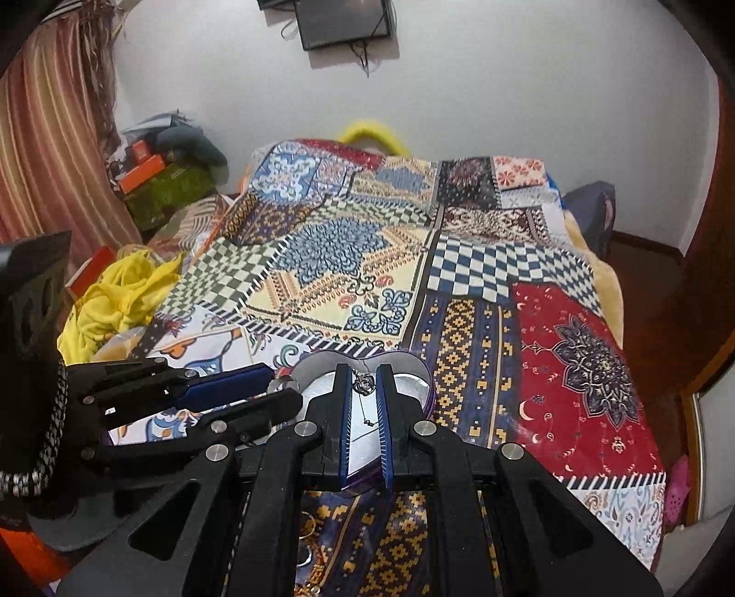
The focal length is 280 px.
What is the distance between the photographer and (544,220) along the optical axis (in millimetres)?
450

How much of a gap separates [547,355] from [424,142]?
1265 millimetres

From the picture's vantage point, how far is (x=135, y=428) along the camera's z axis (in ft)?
0.57

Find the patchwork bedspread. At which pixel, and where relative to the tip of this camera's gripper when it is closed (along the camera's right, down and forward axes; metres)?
[460,257], offset (0.107, -0.086, 0.159)

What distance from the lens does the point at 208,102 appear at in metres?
1.16

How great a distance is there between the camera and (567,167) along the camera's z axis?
981mm

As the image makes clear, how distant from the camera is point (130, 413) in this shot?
10.2 cm

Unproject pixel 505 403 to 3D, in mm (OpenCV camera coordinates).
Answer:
(101, 69, 169)

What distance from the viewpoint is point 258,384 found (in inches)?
5.92

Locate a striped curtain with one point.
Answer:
(55, 137)

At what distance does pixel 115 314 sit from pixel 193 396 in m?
0.59

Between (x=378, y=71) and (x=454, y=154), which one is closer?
(x=378, y=71)

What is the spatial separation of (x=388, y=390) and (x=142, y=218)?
1.92 metres

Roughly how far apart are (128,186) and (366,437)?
1.70 m

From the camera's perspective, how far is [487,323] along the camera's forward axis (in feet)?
0.72

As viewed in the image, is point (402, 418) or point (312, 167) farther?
point (312, 167)

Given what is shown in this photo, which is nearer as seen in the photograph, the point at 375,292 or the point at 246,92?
the point at 375,292

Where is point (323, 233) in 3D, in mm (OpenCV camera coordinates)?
(-44, -88, 345)

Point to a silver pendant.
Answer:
[364, 383]

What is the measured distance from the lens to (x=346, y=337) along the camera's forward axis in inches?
9.77
